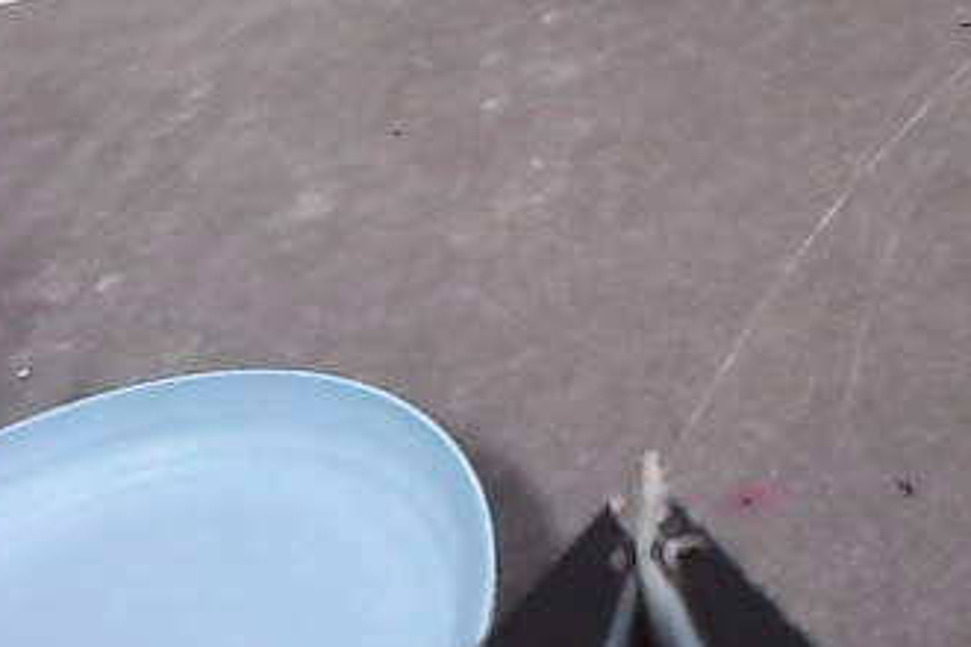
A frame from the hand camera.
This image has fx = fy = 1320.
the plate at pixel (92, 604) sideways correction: Left 13.3 centimetres.
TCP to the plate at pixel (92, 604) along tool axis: 15.6 centimetres.
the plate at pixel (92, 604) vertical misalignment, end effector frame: Down 11.7 centimetres.
